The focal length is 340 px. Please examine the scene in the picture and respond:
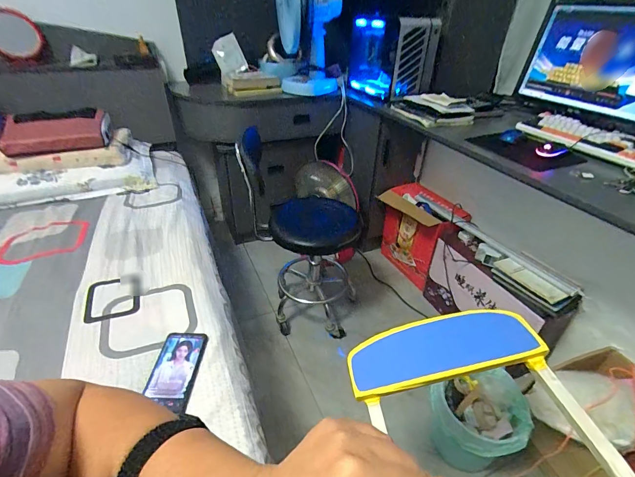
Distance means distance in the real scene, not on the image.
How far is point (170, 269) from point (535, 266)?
1.143 metres

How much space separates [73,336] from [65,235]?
0.413 metres

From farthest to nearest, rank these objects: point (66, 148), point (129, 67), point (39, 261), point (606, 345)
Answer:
point (129, 67) > point (66, 148) > point (606, 345) > point (39, 261)

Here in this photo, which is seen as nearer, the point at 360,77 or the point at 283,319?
the point at 283,319

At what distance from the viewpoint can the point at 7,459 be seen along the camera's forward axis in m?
0.188

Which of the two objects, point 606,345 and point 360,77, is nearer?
point 606,345

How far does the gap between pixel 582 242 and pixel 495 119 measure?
1.798ft

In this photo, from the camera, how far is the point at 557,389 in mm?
521

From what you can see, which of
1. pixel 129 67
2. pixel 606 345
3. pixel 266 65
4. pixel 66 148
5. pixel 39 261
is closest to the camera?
pixel 39 261

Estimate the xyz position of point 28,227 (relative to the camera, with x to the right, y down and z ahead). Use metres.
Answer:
(-0.870, -0.033, 1.016)

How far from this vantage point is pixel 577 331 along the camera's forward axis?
3.592ft

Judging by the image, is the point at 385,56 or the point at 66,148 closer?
the point at 66,148

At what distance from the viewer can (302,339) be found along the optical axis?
1350 millimetres

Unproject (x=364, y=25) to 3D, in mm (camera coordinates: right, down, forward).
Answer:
(191, -871, 1380)

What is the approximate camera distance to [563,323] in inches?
42.80

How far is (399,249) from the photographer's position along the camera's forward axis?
5.268 ft

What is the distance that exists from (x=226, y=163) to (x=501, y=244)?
1.372 meters

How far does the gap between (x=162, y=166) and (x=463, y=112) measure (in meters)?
1.211

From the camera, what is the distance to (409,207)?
1561 millimetres

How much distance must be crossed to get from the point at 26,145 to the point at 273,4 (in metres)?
1.098

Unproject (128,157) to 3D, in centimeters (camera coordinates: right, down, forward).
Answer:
(-73.1, -31.3, 130.7)

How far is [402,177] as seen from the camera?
5.798 ft

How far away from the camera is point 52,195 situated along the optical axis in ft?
3.795
